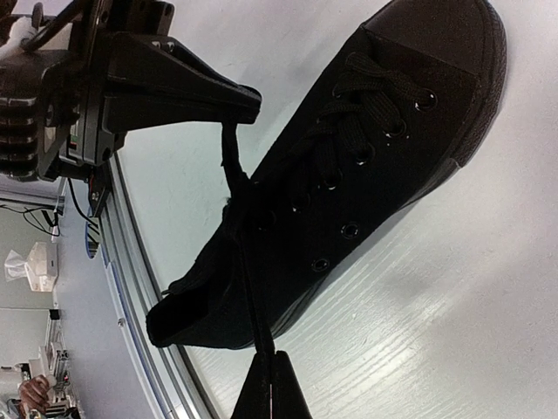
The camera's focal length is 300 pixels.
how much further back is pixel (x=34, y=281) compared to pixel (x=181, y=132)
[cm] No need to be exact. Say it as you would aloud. thirty-two centimetres
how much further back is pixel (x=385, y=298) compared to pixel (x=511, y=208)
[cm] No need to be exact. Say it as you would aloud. four centimetres
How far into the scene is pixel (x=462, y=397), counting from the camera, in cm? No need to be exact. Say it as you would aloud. eleven centimetres
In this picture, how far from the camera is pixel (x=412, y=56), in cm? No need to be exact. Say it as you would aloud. ten centimetres
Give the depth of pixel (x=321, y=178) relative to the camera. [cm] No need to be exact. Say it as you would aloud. twelve centimetres
